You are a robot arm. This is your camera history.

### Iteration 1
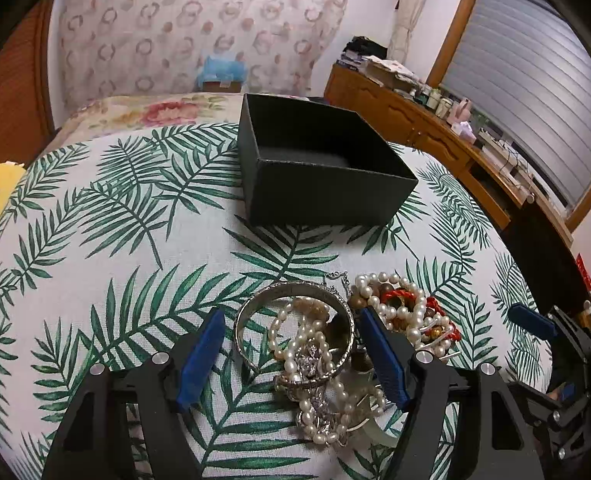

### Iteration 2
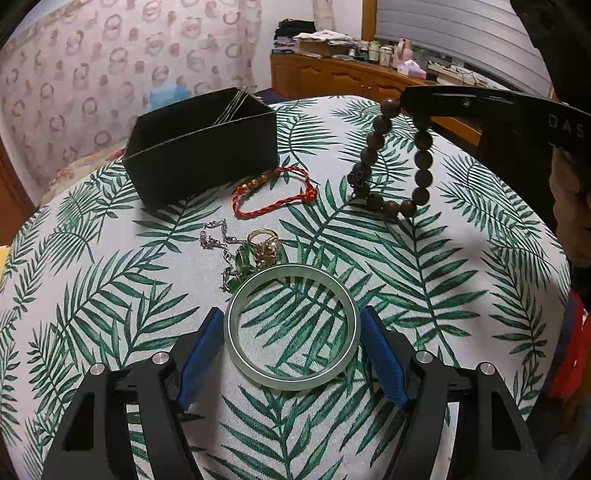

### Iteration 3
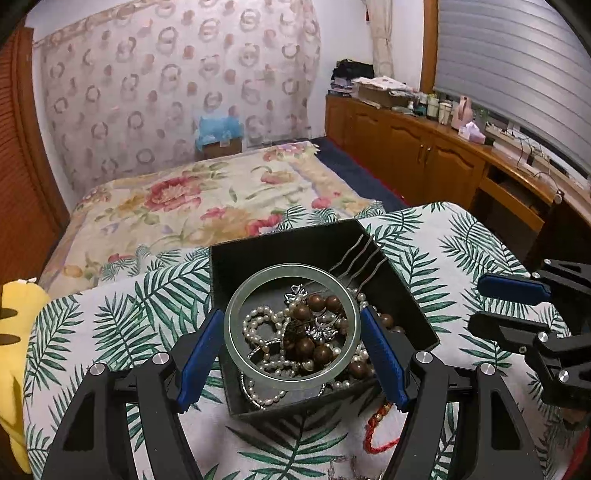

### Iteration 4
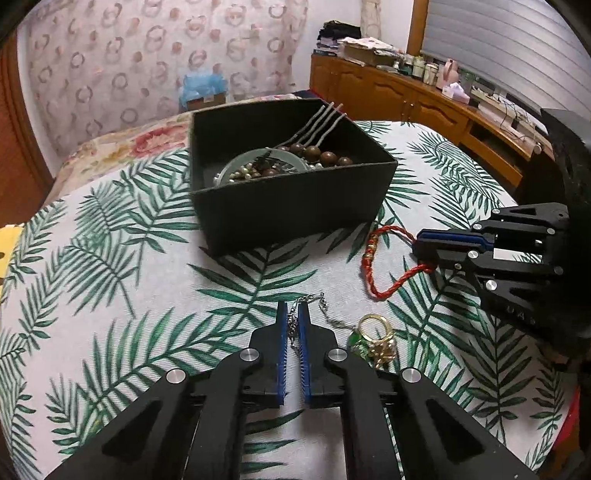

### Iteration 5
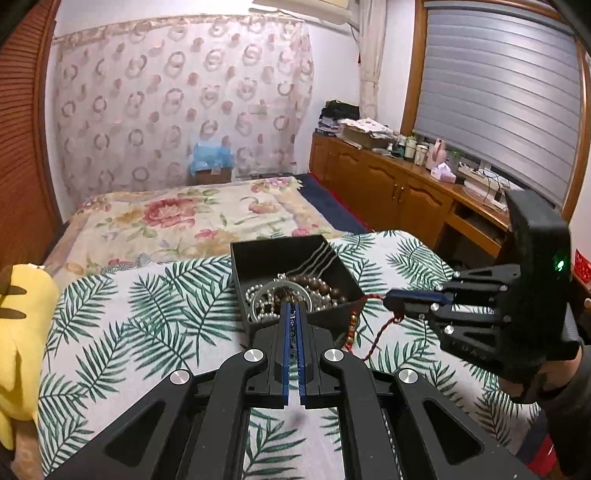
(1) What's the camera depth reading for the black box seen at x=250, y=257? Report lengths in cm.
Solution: 30.5cm.
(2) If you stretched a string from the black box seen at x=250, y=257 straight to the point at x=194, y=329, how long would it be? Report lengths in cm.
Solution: 11.7cm.
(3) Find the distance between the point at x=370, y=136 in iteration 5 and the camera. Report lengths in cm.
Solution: 155.0cm.
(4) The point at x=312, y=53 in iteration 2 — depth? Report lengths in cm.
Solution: 138.3cm.
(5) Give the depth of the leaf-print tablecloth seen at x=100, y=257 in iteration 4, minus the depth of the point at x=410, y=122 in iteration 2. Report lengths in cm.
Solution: -17.8cm.
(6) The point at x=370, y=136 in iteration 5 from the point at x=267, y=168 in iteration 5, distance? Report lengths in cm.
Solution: 99.5cm.
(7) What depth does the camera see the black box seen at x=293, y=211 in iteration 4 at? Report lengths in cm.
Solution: 14.2cm.
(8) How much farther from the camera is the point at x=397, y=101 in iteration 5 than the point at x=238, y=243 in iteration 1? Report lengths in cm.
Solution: 153.2cm.
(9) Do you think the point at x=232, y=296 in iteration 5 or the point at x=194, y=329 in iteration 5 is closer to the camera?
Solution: The point at x=194, y=329 in iteration 5.
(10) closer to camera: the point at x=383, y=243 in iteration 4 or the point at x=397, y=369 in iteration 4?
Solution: The point at x=397, y=369 in iteration 4.
